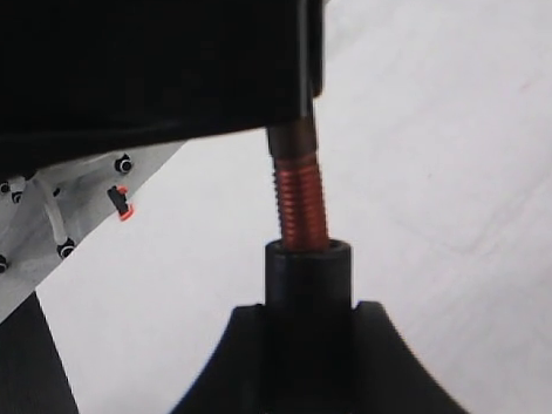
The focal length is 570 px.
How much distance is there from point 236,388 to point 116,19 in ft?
0.179

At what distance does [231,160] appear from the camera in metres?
0.626

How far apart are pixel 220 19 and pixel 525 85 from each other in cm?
44.8

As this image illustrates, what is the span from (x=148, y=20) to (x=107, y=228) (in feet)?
2.076

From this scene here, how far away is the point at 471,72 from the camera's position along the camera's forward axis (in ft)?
1.657

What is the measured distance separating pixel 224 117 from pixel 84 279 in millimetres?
601

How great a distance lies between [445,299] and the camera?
398mm

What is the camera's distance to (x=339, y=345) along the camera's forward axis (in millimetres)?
106

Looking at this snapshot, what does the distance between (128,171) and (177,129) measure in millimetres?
2184

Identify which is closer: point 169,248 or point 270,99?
point 270,99

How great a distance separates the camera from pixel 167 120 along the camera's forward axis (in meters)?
0.082

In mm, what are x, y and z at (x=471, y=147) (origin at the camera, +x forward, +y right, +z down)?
(459, 160, -49)

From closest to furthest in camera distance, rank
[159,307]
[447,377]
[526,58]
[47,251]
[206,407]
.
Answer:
[206,407]
[447,377]
[526,58]
[159,307]
[47,251]

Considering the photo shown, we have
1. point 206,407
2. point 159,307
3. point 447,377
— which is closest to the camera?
point 206,407

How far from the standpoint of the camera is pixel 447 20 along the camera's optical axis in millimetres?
564

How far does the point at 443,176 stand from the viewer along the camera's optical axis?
0.458 m

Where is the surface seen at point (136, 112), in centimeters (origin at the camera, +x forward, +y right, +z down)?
(8.1, -2.0, -1.3)

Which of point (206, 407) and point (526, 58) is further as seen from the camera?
point (526, 58)

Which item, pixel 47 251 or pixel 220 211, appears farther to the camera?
pixel 47 251

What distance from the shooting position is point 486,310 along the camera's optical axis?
1.242ft

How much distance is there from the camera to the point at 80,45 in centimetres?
7.5

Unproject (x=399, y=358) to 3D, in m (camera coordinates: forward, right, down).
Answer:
(0.091, 0.019, 0.024)

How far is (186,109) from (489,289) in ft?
1.141
